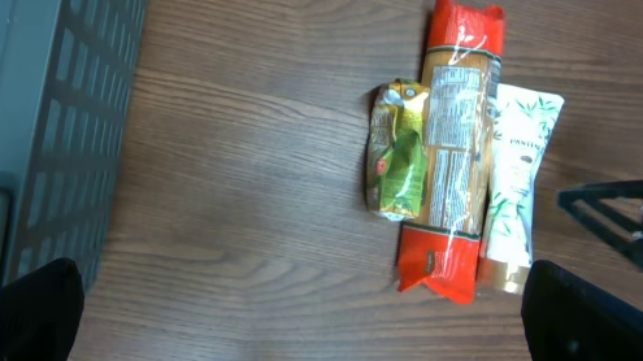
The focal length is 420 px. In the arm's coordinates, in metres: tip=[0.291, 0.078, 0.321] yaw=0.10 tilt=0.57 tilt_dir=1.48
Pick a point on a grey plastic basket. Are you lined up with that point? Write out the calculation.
Grey plastic basket: at (13, 21)
Where the gripper would land: (254, 201)
Gap right in the picture ≈ -0.112 m
Gap up in the picture ≈ 0.089 m
Picture right, in the arm's axes = (cos(yaw), sin(yaw)) = (cos(0.10), sin(0.10)) = (0.995, 0.100)
Picture up, in the arm's axes = (-sin(yaw), cos(yaw)) = (-0.100, 0.995)
Move = gap right · picture right + gap up · picture up = -0.112 · (0.995, 0.100) + 0.089 · (-0.100, 0.995) = (-0.120, 0.077) m
New position = tip + move = (0.291, 0.078) + (-0.120, 0.077) = (0.171, 0.155) m
Length of the move = √((-0.120)² + 0.077²) = 0.143 m
Lined up (within 0.02 m)? 0.143 ≥ 0.02, so no
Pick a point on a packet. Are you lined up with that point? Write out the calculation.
Packet: at (396, 162)
Where the gripper would land: (254, 201)
Gap right in the picture ≈ 0.127 m
Gap up in the picture ≈ 0.038 m
Picture right, in the arm's axes = (cos(yaw), sin(yaw)) = (cos(0.10), sin(0.10)) = (0.995, 0.100)
Picture up, in the arm's axes = (-sin(yaw), cos(yaw)) = (-0.100, 0.995)
Move = gap right · picture right + gap up · picture up = 0.127 · (0.995, 0.100) + 0.038 · (-0.100, 0.995) = (0.123, 0.051) m
New position = tip + move = (0.291, 0.078) + (0.123, 0.051) = (0.414, 0.129) m
Length of the move = √(0.123² + 0.051²) = 0.133 m
Lined up (within 0.02 m)? 0.133 ≥ 0.02, so no
